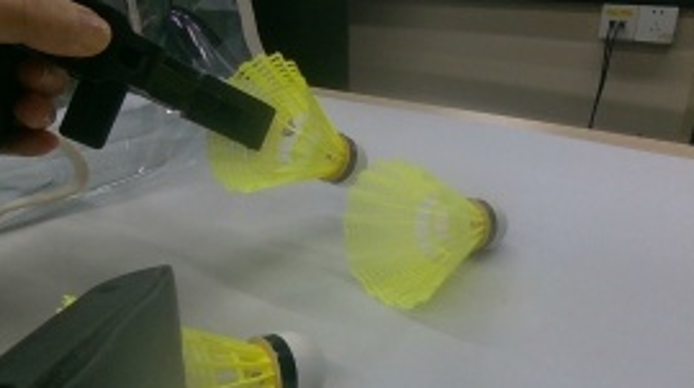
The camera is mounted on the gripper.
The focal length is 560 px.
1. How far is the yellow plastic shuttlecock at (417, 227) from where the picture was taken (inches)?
10.4 in.
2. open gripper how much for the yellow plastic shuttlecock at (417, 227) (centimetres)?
6.0 cm.
